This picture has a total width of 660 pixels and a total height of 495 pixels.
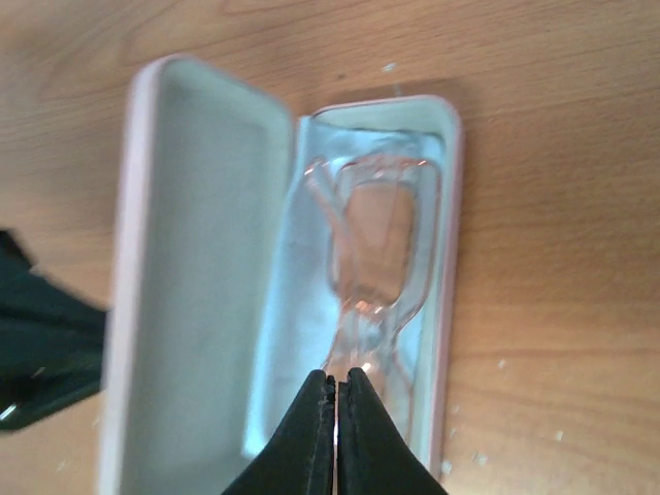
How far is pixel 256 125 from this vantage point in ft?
0.55

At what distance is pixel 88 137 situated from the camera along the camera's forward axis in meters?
0.29

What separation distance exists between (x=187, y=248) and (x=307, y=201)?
0.170 ft

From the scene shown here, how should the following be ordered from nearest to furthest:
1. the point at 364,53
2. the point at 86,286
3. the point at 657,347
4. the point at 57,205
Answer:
the point at 657,347 < the point at 364,53 < the point at 86,286 < the point at 57,205

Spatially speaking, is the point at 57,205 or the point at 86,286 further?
the point at 57,205

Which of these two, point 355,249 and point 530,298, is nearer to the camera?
point 530,298

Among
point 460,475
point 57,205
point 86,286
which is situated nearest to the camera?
point 460,475

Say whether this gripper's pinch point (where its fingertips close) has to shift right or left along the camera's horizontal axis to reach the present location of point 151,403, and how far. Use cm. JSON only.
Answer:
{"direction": "left", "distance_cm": 6.3}

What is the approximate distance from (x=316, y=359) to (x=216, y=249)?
0.208 ft

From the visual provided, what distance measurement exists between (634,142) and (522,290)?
0.06 m

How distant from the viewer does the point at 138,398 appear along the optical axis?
0.13m

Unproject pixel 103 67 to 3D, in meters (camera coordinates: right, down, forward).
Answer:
(-0.160, -0.126, 0.282)

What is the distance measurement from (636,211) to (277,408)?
0.489ft

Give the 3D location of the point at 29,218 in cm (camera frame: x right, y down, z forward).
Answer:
(-24.1, -2.2, 32.1)

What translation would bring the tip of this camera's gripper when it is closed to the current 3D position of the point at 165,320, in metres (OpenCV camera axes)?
(-0.059, -0.007, 0.044)

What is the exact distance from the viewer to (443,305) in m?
0.15

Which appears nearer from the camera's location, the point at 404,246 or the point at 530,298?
the point at 530,298

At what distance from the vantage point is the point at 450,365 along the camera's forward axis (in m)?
0.16

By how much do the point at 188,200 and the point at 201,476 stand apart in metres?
0.11

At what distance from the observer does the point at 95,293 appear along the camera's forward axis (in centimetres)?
27.1

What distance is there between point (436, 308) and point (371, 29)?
0.13m

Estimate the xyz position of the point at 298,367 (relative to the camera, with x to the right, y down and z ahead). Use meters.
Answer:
(-0.013, 0.052, 0.171)

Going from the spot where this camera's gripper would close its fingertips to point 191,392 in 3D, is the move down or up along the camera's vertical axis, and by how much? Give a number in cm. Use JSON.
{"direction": "down", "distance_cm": 2.3}

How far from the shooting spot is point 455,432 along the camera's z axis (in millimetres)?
154

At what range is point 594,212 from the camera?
136 mm

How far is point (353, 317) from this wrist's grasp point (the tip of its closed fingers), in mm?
77

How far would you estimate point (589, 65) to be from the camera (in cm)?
13.9
